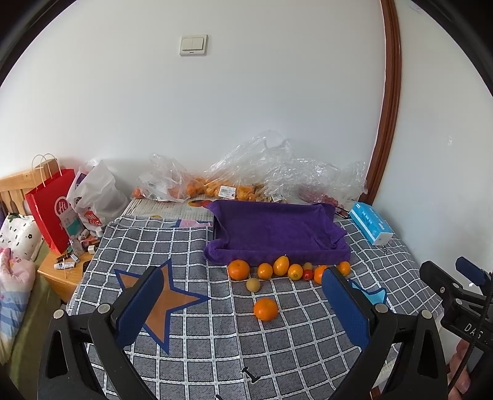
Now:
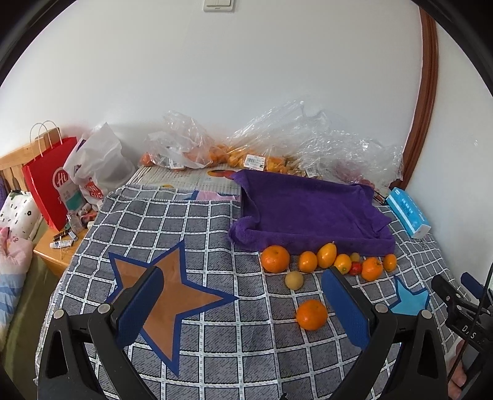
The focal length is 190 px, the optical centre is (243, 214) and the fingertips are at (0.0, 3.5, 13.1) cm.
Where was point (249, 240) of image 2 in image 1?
[218, 256]
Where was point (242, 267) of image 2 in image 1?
[214, 276]
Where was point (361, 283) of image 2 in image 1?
[314, 286]
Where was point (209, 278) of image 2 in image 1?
[189, 285]
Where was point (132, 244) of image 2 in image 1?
[132, 263]
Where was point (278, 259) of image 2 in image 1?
[239, 270]
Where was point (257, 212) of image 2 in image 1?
[226, 235]
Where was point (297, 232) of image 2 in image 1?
[260, 249]
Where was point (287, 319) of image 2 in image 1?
[247, 313]
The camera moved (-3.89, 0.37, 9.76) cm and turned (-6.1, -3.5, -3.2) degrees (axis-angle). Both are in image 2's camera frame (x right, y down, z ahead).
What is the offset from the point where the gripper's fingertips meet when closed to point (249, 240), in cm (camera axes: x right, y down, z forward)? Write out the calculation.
Match in image 1: (218, 256)
Lens distortion: small
With the camera's turn undone = (218, 256) rotated by (6.1, 3.5, 3.2) degrees = (228, 234)
Shift in x = 228 - 249 = -21 px
Pixels from centre = 228 - 243 = -15 px
Depth = (focal length × move right - pixels from centre × move ahead) / shift = (190 × (-3.89) - (-15) × 9.76) / (-21) = (-739.1 - (-146.4)) / (-21) = -592.7 / (-21) = 28.2 cm
Right of the camera = (x - centre x) × depth / focal length = (249 - 243) × 28.2 / 190 = 0.9 cm
Down from the camera = (y - centre y) × depth / focal length = (240 - 214) × 28.2 / 190 = 3.9 cm
From the fingertips = (right, down, depth) - fingertips = (0.9, 3.9, 28.2) - (0.0, 3.5, 13.1) = (0.9, 0.4, 15.1) cm
Is that point where the fingertips would close? no
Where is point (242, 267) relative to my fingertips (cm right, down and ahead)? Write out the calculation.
Match in image 1: (214, 276)
Lens distortion: too large to triangulate
Depth by eye ≈ 27.1 cm
Right of the camera ≈ -0.1 cm
Down from the camera ≈ 7.8 cm
From the fingertips = (right, down, depth) - fingertips = (-0.1, 7.8, 27.1) - (0.0, 3.5, 13.1) = (-0.1, 4.3, 14.0) cm
Is that point where the fingertips would close? no
